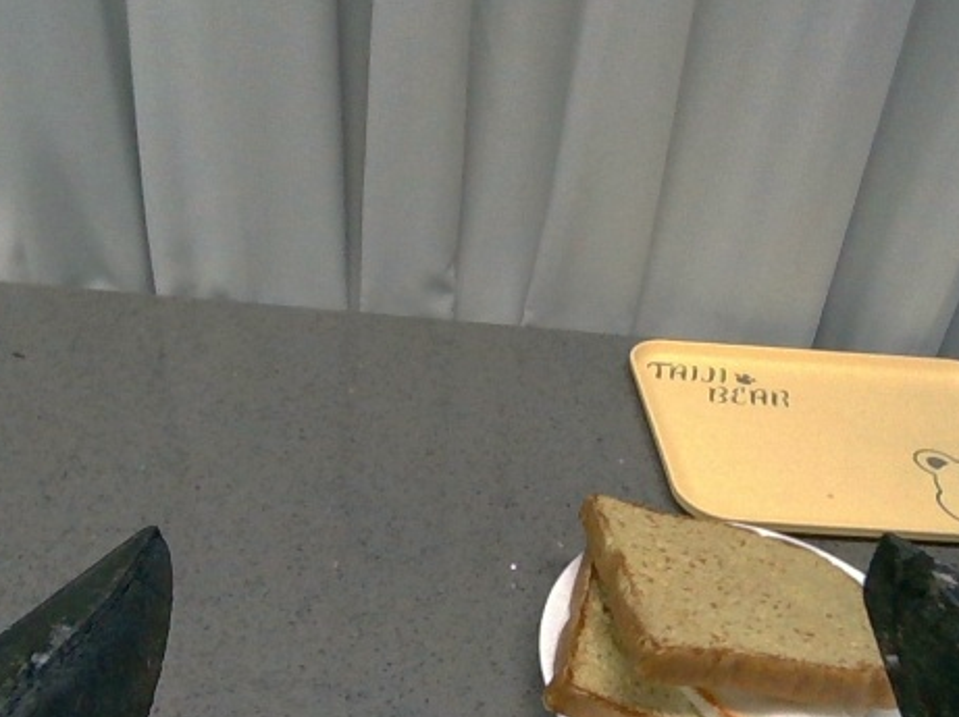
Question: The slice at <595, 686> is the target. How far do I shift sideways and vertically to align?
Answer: Right by 5.9 centimeters, down by 21.5 centimeters

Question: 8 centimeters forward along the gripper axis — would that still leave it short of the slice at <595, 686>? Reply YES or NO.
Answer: YES

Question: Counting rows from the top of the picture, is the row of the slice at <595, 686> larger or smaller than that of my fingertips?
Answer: Larger

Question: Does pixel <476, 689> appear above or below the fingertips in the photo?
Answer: Below

